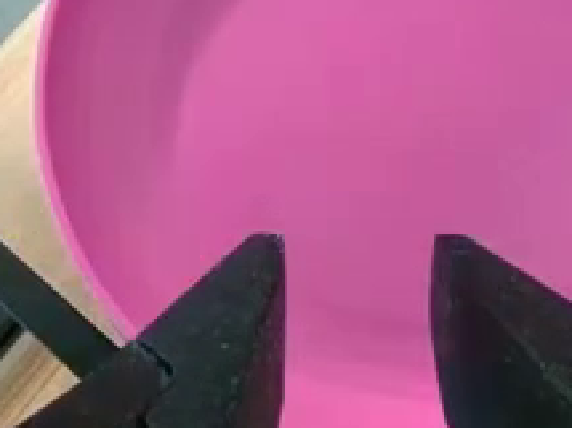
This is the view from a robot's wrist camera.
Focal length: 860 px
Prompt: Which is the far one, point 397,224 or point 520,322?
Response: point 397,224

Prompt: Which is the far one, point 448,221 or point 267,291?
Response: point 448,221

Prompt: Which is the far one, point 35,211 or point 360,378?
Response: point 35,211

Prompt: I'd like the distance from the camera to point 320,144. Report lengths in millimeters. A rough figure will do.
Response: ~219 millimetres

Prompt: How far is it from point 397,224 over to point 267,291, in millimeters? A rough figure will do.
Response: ~125 millimetres

